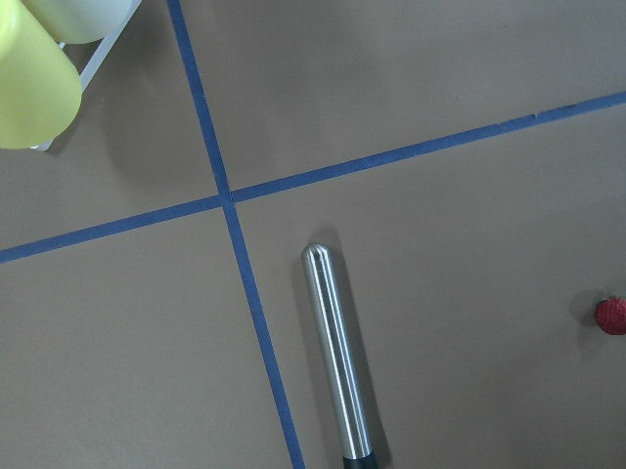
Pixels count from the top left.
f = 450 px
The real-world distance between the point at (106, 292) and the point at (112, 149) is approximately 11 cm.
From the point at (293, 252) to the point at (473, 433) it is 22 cm.
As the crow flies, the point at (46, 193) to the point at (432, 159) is 31 cm.
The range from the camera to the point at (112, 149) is 36 cm.
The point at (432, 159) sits 37 cm from the camera.
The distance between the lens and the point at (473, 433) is 39 cm.
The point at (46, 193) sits 36 cm from the camera.
